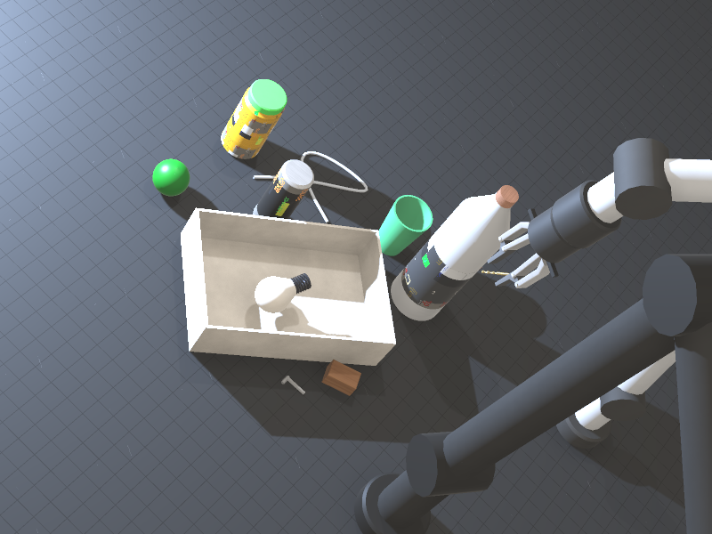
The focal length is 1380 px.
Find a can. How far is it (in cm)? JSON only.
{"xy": [286, 190], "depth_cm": 207.9}
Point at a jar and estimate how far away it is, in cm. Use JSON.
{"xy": [254, 118], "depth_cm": 213.2}
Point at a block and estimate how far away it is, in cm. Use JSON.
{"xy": [341, 377], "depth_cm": 205.5}
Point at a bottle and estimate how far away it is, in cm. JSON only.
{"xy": [453, 254], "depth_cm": 205.8}
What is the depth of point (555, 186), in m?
2.488
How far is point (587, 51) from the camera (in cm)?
271.6
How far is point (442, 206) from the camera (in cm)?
235.0
